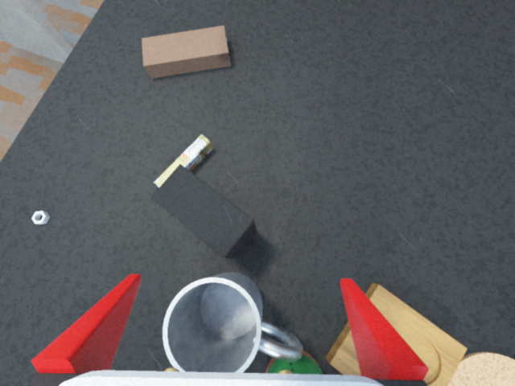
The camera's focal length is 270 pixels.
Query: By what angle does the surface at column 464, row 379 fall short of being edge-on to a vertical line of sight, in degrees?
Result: 90
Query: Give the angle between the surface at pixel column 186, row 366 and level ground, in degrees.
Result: 89
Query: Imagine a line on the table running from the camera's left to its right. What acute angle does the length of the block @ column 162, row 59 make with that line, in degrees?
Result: 9
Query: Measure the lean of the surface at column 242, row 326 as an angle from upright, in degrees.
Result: 90
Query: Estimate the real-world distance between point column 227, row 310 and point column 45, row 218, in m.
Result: 0.22
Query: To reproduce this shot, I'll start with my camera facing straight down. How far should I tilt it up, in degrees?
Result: 14
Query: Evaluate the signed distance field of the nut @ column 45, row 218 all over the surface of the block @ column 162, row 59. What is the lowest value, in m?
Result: 0.20
